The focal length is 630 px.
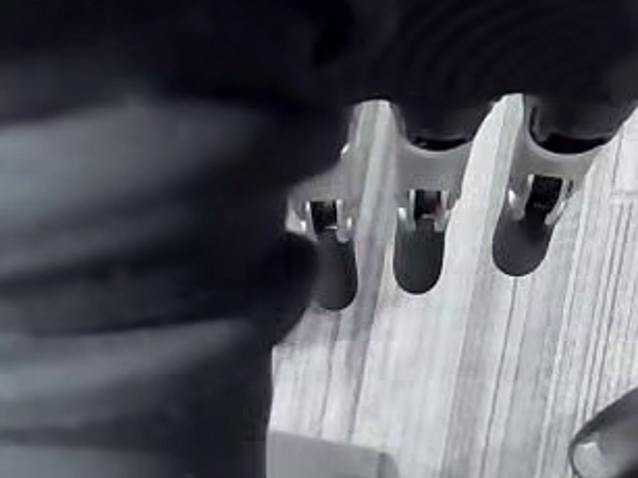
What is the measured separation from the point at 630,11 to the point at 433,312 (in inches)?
22.07

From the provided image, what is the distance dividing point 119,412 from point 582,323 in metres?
0.569

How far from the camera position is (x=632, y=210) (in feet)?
1.861

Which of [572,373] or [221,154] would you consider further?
[572,373]

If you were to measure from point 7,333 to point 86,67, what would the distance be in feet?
0.071

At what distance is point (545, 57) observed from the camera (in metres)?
0.087

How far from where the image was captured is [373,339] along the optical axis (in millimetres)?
647

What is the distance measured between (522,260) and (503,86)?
0.096 m

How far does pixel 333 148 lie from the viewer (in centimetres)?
6.3

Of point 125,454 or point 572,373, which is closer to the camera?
point 125,454

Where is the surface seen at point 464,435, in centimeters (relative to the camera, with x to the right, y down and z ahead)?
(13.9, 18.7, 57.3)

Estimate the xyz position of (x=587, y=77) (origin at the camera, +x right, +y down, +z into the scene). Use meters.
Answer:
(0.039, -0.023, 0.093)

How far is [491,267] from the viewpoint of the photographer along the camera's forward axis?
612 mm

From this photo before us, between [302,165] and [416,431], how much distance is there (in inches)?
22.83

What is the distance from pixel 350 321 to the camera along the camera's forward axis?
66.6 cm

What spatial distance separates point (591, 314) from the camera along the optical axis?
55.5 cm

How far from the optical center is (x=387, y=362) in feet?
2.074

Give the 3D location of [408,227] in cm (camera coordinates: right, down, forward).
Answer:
(2.5, -0.3, 17.7)

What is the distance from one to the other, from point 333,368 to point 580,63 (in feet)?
1.946

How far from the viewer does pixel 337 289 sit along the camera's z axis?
173 mm

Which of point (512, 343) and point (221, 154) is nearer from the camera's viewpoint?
point (221, 154)
